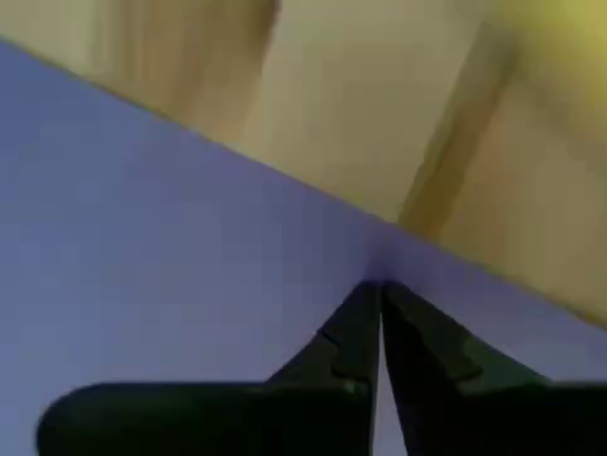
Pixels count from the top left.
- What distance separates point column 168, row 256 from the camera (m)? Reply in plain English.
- The depth of point column 168, row 256 is 0.120 metres.
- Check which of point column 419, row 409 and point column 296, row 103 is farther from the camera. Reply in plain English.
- Depth comparison of point column 419, row 409 and point column 296, row 103: the farther is point column 296, row 103.
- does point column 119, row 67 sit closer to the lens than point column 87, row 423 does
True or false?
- False.
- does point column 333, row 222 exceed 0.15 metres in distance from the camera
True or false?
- False.
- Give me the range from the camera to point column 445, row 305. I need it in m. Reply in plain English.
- From where the picture was taken, point column 445, row 305 is about 0.104 metres away.
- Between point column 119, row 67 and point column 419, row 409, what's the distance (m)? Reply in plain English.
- Measured point to point, point column 119, row 67 and point column 419, row 409 are 0.104 metres apart.
